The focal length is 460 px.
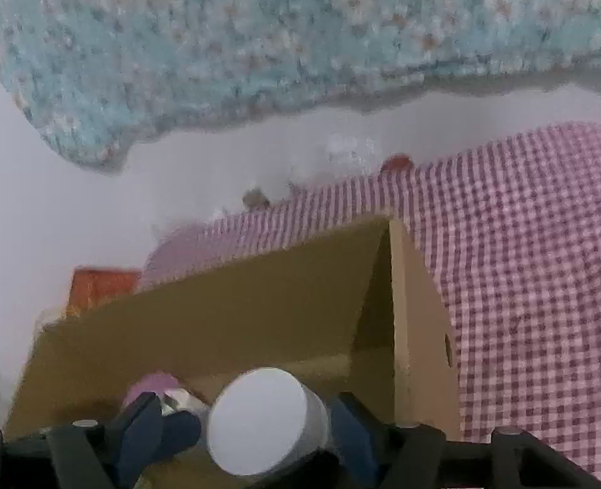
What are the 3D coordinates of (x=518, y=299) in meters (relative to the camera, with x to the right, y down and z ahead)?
(0.139, 0.031, 0.271)

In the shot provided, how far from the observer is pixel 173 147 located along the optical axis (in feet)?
3.37

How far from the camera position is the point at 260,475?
164 mm

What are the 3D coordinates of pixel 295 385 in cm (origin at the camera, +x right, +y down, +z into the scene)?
(-0.1, 5.7, 18.2)

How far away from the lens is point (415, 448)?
8.3 centimetres

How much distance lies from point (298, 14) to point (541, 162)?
54.7 cm

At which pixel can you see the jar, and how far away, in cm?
(261, 421), 17.7 cm

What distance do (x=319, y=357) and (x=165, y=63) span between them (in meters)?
0.72

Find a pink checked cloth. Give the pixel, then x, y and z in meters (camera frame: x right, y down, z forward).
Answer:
(595, 302), at (0.179, 0.030, 0.238)

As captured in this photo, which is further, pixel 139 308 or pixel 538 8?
pixel 538 8

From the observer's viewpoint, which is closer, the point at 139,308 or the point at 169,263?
the point at 139,308

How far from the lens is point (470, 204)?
0.34 metres

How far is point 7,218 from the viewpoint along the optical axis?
822 millimetres

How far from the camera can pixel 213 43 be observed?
783mm

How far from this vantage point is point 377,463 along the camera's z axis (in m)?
0.09

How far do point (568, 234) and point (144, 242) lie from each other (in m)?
1.06

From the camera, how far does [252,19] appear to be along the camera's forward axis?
29.01 inches

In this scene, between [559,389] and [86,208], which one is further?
[86,208]

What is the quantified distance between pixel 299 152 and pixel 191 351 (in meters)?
0.71
